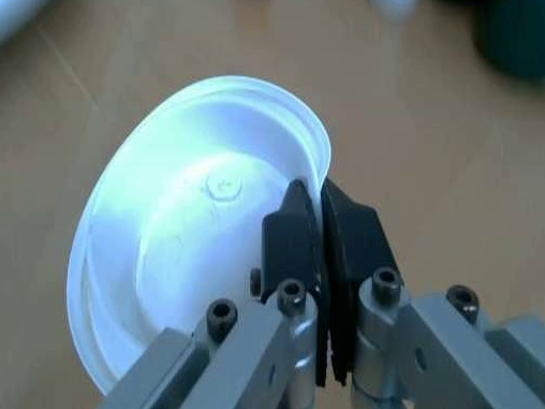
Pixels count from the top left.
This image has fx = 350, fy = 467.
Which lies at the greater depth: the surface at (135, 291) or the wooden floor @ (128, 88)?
My answer is the wooden floor @ (128, 88).

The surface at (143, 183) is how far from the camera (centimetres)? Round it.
I'd estimate 16 cm.

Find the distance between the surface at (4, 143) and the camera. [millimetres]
That's 352 mm.

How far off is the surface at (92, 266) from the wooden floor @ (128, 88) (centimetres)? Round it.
Estimated: 29 cm.

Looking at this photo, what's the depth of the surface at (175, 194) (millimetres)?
The camera is 159 mm from the surface at (175, 194).

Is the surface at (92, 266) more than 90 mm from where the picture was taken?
Yes

